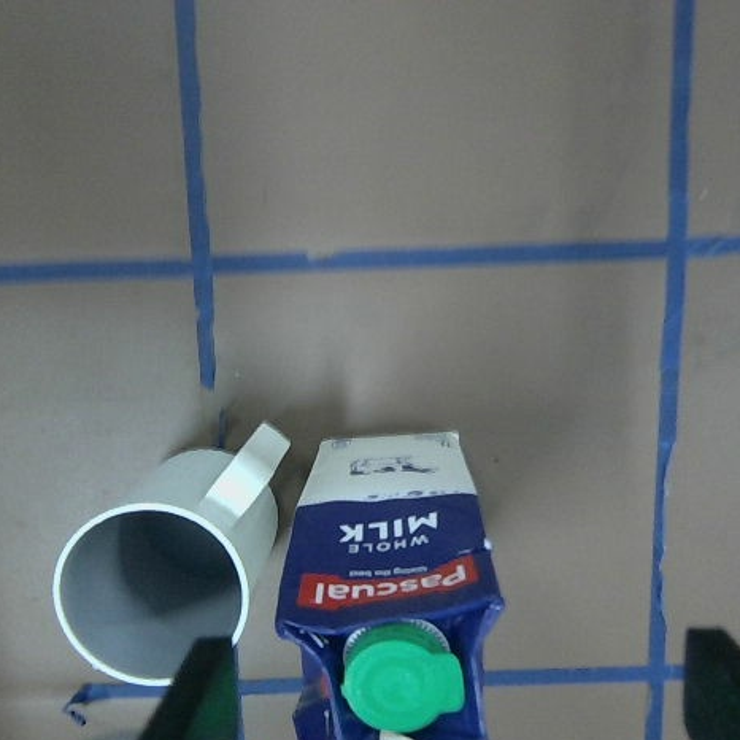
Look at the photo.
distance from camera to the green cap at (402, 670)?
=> 21.1 cm
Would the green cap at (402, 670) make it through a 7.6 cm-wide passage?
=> yes
